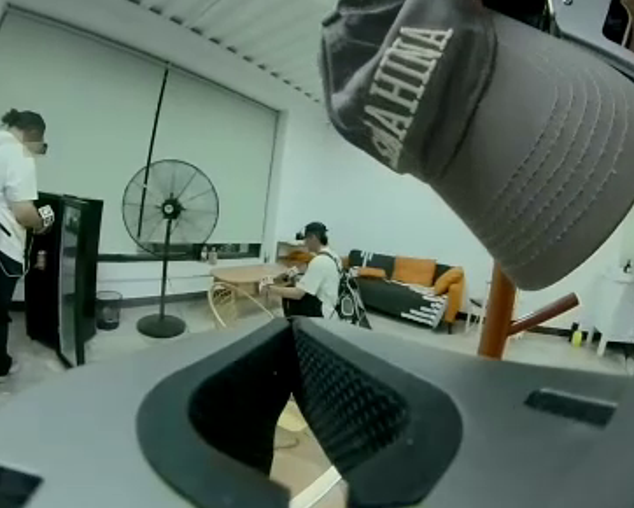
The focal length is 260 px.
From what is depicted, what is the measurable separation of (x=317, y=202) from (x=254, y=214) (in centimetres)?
142.1

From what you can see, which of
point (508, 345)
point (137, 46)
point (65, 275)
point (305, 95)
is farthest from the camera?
point (305, 95)

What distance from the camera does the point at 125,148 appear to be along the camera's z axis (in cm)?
255.1

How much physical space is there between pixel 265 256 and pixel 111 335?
2921 mm

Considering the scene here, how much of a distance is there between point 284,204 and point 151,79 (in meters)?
2.909

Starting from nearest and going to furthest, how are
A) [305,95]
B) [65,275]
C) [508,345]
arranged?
[65,275], [508,345], [305,95]

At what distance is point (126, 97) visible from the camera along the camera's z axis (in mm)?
2345

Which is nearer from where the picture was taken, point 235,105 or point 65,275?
point 65,275

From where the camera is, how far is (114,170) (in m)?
2.546

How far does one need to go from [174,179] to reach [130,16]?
2.086 m

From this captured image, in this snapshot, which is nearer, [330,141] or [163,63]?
[163,63]

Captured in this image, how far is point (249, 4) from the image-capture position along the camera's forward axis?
1.930 metres

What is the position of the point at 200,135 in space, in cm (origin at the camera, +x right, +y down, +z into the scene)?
(-166.4, -163.4, 328.0)

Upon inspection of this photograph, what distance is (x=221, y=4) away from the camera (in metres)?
1.902

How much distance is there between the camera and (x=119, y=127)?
241.4cm

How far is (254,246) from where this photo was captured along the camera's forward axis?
4.674m

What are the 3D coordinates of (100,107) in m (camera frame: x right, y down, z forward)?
(-2.509, -1.562, 2.164)

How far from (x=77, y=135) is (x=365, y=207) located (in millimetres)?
4483

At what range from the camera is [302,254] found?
194.26 inches

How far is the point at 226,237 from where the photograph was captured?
4.160 m

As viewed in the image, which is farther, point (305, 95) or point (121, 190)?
point (305, 95)

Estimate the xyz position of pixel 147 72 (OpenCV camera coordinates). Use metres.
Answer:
(-2.137, -2.185, 2.414)

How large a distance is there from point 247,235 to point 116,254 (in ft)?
7.008
